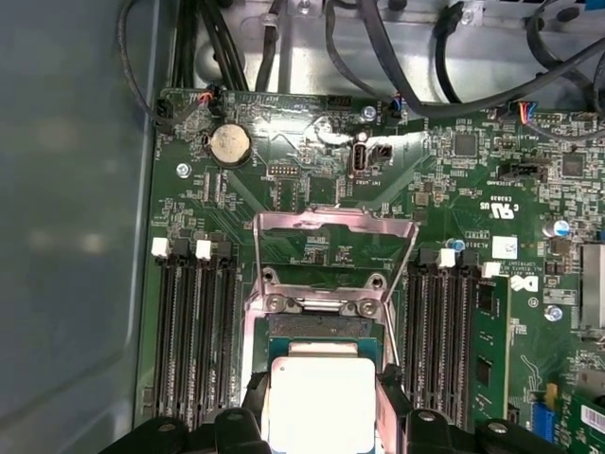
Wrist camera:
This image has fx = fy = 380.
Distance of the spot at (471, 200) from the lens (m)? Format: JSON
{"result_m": 0.197}

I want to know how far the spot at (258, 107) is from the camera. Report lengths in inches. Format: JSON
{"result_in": 7.8}

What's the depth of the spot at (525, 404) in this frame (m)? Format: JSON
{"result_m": 0.191}

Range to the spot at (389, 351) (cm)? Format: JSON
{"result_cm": 18.9}

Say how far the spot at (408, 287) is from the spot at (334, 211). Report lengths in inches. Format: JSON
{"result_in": 2.1}

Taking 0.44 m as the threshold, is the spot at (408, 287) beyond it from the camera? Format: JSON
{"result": false}

